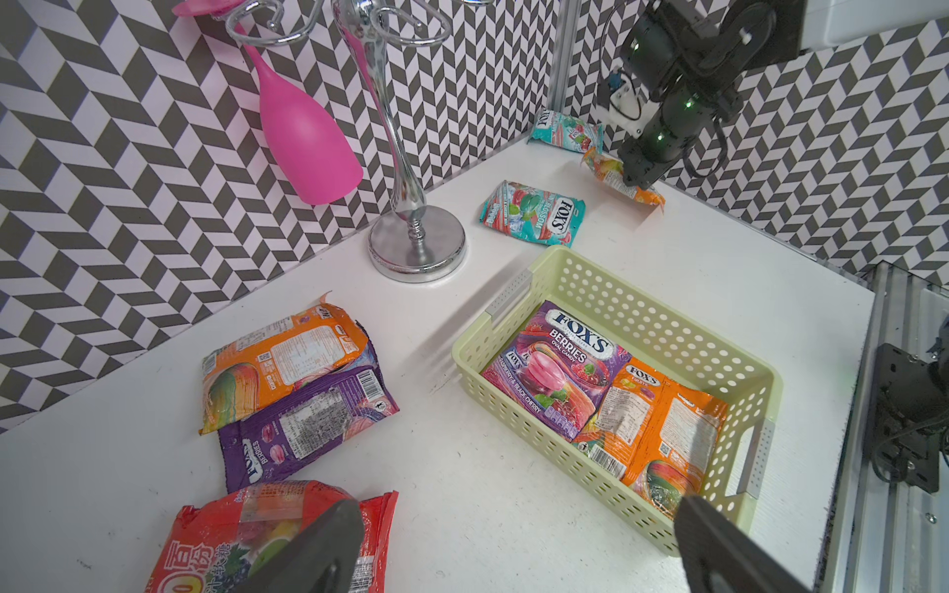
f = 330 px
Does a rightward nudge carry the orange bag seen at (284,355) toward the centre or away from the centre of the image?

Toward the centre.

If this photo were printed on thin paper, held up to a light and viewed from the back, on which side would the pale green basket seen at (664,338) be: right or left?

Left.

